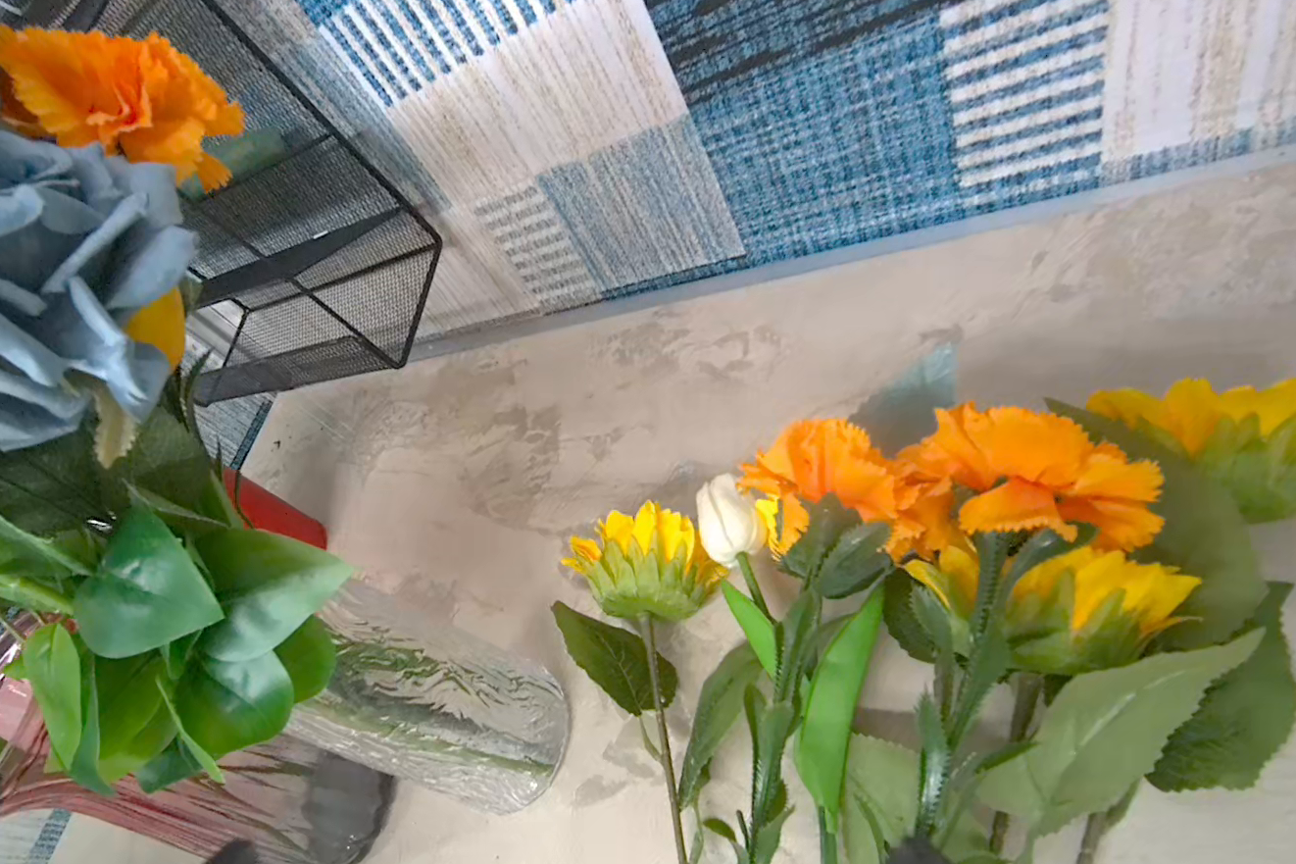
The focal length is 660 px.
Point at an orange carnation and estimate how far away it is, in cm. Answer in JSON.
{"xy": [90, 89], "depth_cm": 20.0}
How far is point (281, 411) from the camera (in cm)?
80.1
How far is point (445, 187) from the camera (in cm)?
53.5
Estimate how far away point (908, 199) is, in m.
0.426
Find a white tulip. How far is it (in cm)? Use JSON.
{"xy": [731, 523], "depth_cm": 33.5}
